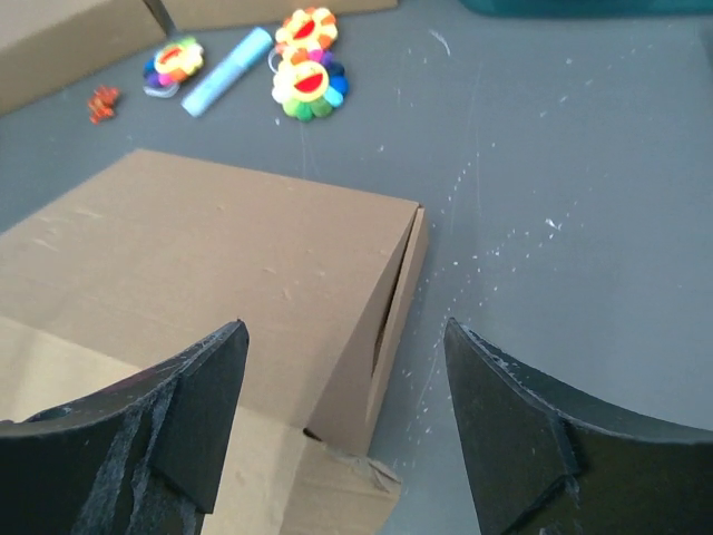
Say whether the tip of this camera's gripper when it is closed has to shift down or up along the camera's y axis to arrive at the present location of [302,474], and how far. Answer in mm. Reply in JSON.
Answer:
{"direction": "down", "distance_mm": 63}

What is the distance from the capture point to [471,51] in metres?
0.416

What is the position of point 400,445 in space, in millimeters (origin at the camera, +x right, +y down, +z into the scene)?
(31, 124, 310)

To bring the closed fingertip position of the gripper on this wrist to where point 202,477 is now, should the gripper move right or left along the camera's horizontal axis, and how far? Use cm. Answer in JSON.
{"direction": "left", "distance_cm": 3.4}

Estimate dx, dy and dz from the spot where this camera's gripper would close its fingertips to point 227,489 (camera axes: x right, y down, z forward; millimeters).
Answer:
(-50, 70, 30)

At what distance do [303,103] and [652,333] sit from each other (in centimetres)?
34.8

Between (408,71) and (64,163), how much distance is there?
0.381 m

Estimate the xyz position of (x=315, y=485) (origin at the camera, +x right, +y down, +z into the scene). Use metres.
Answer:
(-0.017, 0.089, 0.180)

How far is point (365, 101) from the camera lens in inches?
16.54

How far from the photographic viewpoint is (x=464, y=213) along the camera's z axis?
36.1 cm

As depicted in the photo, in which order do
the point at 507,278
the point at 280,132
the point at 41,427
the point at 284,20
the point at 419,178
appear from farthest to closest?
the point at 284,20, the point at 280,132, the point at 419,178, the point at 507,278, the point at 41,427

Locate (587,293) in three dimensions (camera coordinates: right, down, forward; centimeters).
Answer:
(17.1, 1.7, 32.0)

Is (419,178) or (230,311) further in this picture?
(419,178)

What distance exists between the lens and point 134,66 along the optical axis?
50.3 centimetres

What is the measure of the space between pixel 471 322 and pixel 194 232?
0.682 ft

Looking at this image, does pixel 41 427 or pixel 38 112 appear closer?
pixel 41 427

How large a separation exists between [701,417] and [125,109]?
59.0 centimetres

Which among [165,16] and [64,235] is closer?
[64,235]

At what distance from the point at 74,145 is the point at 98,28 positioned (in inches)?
5.19

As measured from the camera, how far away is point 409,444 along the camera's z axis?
1.015 ft

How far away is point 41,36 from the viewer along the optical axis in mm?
465

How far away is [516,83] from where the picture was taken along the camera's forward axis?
0.394 metres

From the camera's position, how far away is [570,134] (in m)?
0.367

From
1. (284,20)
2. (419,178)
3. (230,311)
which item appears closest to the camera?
(230,311)

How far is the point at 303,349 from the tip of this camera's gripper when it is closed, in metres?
0.071

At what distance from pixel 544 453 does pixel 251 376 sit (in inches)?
6.00

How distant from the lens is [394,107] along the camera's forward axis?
412 millimetres
